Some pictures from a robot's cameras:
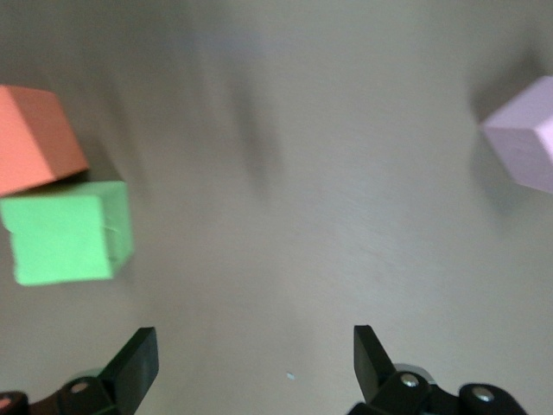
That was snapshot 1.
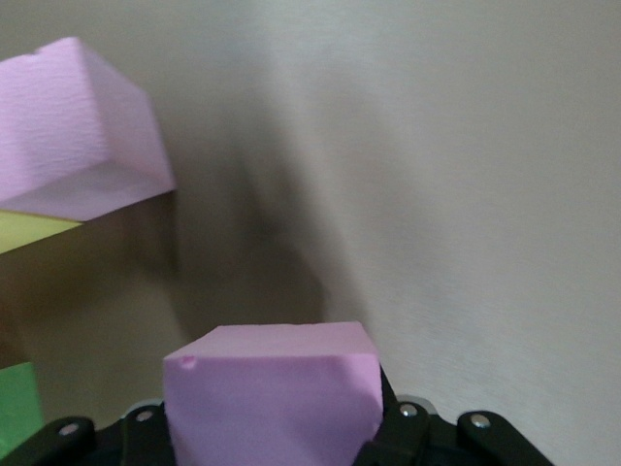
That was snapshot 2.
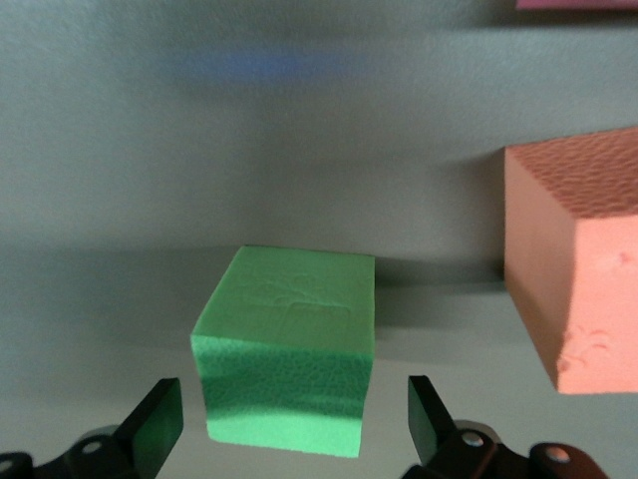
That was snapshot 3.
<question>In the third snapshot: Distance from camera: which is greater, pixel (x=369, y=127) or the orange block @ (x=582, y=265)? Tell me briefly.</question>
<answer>Pixel (x=369, y=127) is further away.</answer>
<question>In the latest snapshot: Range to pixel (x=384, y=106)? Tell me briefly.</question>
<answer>I'd estimate 5.3 inches.</answer>
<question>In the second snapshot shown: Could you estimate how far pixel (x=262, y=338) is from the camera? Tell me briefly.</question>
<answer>That's 5.2 inches.</answer>
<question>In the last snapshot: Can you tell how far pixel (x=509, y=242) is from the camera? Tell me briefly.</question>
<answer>5.8 inches.</answer>
